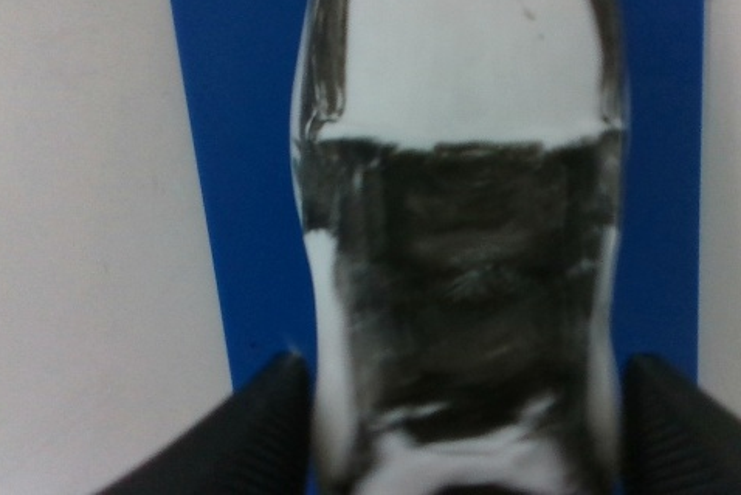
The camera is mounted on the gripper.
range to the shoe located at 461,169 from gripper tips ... 1.9 in
